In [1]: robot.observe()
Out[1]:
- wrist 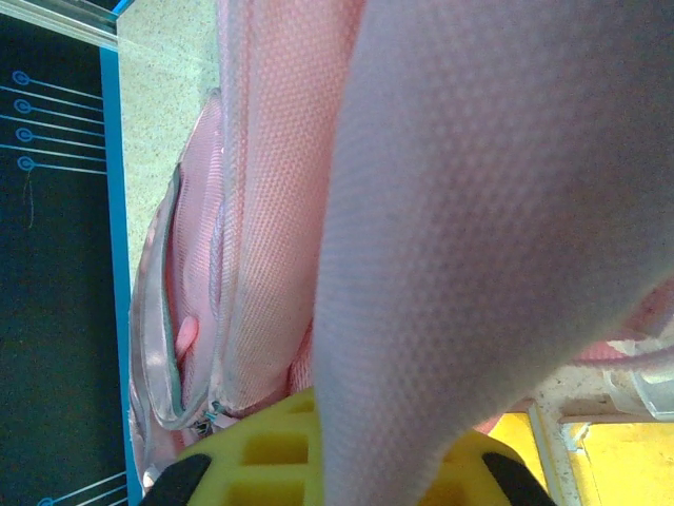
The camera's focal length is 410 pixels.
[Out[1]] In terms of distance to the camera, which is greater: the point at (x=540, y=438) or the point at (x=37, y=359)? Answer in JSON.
{"value": "point at (x=37, y=359)"}
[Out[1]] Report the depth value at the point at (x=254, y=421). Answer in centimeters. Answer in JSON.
{"value_cm": 7}
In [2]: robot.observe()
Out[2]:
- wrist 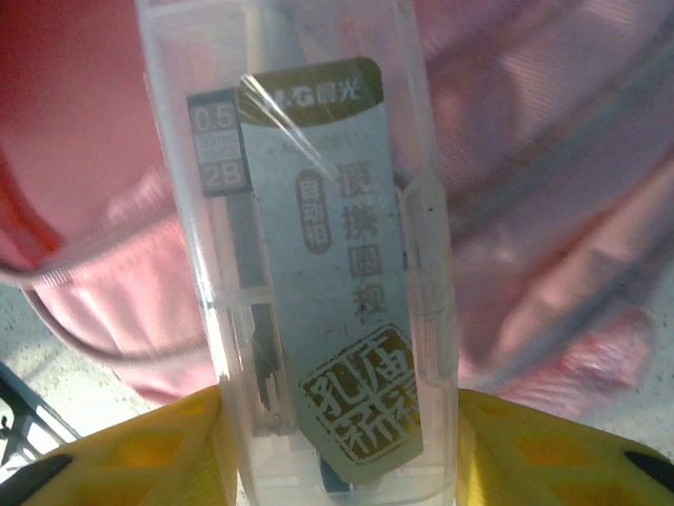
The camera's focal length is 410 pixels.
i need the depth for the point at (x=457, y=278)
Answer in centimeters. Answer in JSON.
{"value_cm": 20}
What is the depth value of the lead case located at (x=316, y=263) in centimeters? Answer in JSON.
{"value_cm": 7}
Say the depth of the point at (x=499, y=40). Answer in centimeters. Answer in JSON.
{"value_cm": 18}
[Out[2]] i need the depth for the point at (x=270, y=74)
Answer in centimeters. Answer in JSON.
{"value_cm": 6}
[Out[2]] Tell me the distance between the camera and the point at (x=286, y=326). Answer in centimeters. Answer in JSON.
{"value_cm": 7}
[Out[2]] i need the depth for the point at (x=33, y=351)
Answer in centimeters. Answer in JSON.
{"value_cm": 33}
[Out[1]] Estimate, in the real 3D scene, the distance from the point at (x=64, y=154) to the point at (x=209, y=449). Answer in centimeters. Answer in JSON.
{"value_cm": 63}
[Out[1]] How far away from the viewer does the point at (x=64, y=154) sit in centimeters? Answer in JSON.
{"value_cm": 55}
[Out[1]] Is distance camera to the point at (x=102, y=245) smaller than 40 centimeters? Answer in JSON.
{"value": false}
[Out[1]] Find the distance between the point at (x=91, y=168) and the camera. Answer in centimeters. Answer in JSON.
{"value_cm": 58}
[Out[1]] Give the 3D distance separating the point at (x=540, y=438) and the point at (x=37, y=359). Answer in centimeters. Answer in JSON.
{"value_cm": 57}
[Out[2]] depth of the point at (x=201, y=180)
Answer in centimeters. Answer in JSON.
{"value_cm": 7}
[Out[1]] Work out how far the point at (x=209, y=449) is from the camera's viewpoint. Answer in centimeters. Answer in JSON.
{"value_cm": 7}
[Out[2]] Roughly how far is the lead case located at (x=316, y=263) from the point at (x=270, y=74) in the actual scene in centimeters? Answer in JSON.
{"value_cm": 3}
